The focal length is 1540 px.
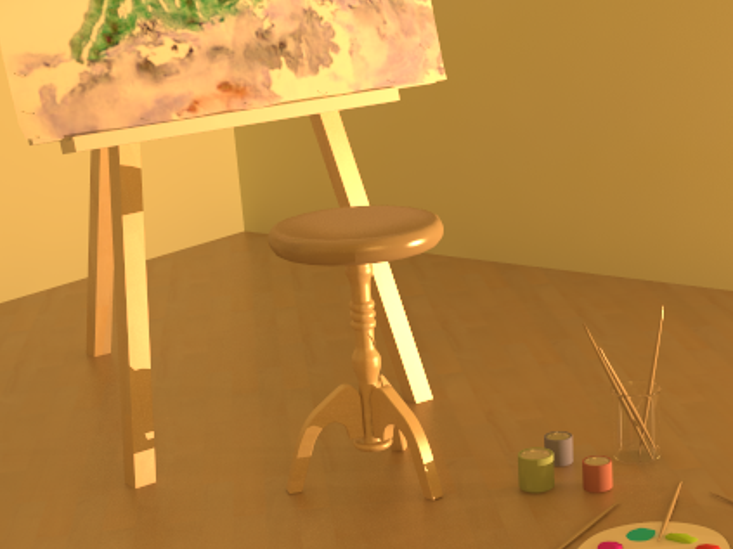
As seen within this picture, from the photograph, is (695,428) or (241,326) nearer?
(695,428)

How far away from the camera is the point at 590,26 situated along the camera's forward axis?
458 centimetres

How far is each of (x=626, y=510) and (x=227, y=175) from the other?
2979mm

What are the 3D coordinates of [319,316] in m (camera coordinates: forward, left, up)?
(4.52, 0.14, -0.12)

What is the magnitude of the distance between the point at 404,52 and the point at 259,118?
43 centimetres

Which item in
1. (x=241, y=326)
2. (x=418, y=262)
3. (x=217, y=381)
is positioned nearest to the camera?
(x=217, y=381)

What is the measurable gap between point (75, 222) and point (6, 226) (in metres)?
0.27

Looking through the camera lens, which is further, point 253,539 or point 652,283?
point 652,283

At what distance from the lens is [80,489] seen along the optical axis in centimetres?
330

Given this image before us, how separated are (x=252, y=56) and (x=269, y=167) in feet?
7.14

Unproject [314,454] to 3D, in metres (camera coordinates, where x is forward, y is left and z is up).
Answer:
(3.40, 0.12, -0.40)

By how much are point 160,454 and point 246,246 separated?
206 cm

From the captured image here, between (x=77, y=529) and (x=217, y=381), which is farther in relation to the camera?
(x=217, y=381)

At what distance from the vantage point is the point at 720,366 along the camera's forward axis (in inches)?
149

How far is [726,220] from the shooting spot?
4.42 meters

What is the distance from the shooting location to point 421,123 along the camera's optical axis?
508 centimetres

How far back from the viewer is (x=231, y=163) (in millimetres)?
5650

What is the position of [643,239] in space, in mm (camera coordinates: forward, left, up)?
(4619, -836, 105)

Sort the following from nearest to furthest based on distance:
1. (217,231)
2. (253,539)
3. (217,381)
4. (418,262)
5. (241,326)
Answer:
(253,539)
(217,381)
(241,326)
(418,262)
(217,231)

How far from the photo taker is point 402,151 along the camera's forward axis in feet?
16.9

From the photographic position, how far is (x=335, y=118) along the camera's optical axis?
11.7 ft

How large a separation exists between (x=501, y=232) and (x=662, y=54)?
831 mm

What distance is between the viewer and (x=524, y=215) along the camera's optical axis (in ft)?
16.0
